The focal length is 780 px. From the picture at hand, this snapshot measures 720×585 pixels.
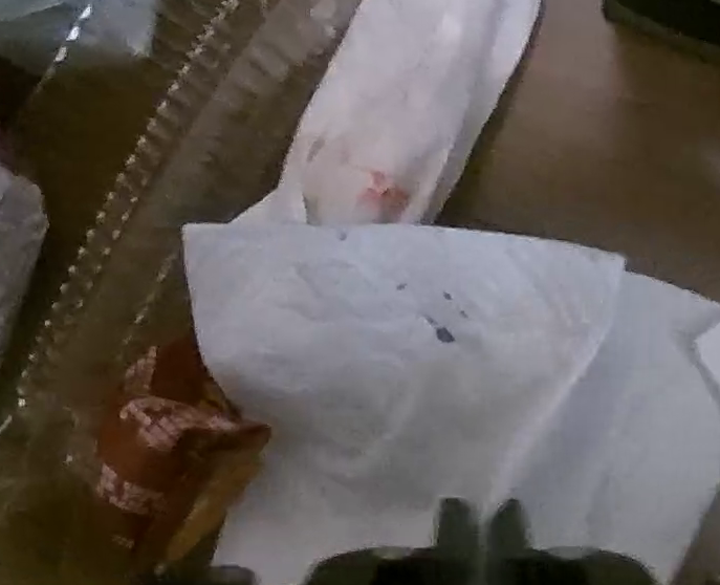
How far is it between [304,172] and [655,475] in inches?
3.99

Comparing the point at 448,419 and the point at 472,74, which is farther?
the point at 472,74

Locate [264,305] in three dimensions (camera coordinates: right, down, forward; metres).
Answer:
(-0.019, 0.002, 0.156)

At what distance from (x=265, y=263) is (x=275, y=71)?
6.0 centimetres

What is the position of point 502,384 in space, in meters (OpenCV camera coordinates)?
(0.026, 0.017, 0.141)

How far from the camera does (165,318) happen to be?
0.632 ft

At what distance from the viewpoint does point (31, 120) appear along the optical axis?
0.209 meters

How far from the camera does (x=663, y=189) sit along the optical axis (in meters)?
0.175

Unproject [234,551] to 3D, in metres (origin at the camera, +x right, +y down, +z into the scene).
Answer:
(-0.031, 0.060, 0.174)

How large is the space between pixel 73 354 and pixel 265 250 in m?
0.077

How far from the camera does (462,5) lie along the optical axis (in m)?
0.178

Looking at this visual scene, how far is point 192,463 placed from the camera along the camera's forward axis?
6.81 inches

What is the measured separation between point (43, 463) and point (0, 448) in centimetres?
1.8

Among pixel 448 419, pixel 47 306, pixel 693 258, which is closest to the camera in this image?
pixel 448 419

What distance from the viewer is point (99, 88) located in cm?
20.5

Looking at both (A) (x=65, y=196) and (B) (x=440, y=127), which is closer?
(B) (x=440, y=127)

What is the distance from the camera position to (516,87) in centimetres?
18.8

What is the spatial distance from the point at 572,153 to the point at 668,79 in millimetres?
32

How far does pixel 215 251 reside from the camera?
0.523ft

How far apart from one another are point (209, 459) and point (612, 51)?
139 mm

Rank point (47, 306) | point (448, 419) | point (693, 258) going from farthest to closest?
point (47, 306) > point (693, 258) > point (448, 419)

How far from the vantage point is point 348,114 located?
179 mm

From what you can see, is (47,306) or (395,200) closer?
(395,200)
